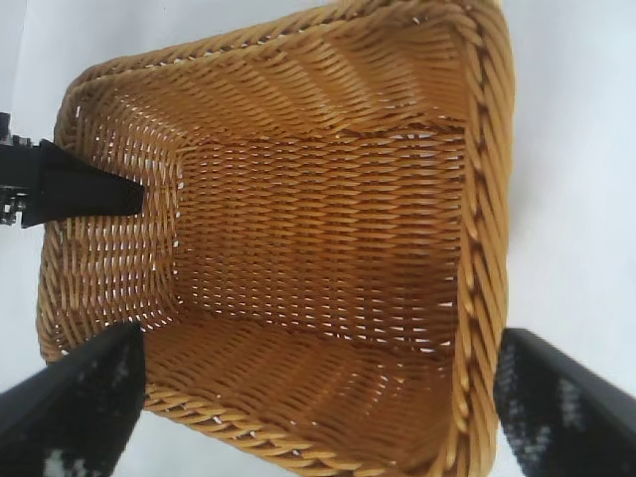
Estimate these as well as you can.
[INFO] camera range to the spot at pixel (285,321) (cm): 35.9
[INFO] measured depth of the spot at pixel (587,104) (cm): 26.8
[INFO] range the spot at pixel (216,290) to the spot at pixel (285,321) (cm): 7.0
